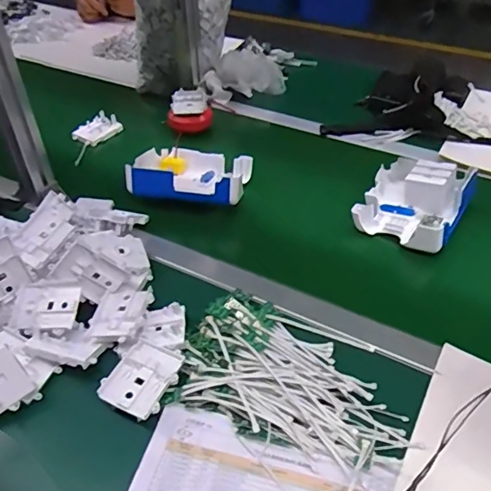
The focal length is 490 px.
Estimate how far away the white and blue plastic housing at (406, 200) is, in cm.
77.0
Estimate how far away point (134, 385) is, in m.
0.539
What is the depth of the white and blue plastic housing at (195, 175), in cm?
83.0
